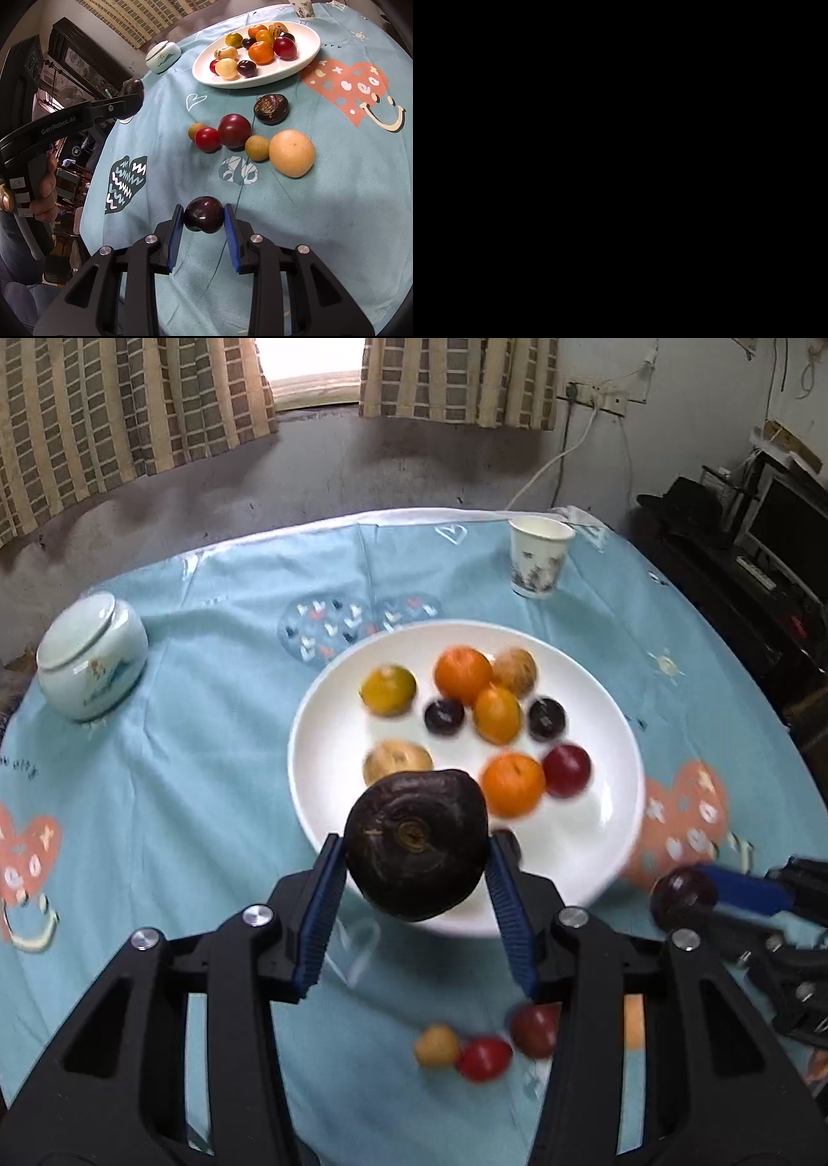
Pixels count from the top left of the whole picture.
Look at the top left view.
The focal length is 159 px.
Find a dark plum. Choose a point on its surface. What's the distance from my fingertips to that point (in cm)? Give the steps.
Where the fingertips would meet: at (205, 213), depth ≈ 12.9 cm
Dark plum: at (204, 218), depth ≈ 10.6 cm
Ahead = object depth − fingertip depth = 10.6 − 12.9 = -2.3 cm
Right of the fingertips ≈ -0.1 cm
Down from the fingertips ≈ -0.2 cm
Straight-line distance = √(ahead² + right² + down²) = √((-2.3)² + (-0.1)² + (-0.2)²) = 2.3 cm
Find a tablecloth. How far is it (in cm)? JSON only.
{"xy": [336, 206], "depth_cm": 10.1}
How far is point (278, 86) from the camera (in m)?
0.182
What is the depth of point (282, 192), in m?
0.137
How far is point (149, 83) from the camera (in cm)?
49.1
